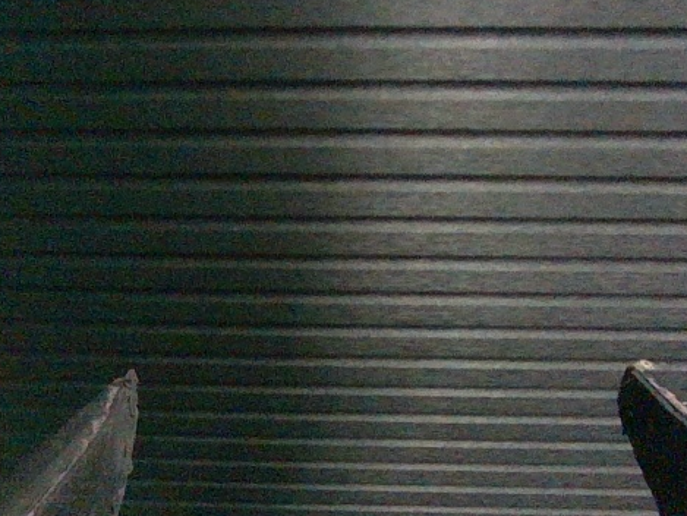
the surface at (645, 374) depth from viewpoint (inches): 3.8
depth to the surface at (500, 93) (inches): 10.2
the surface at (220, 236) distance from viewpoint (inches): 11.4
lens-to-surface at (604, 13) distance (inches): 9.6
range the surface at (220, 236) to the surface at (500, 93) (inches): 5.8
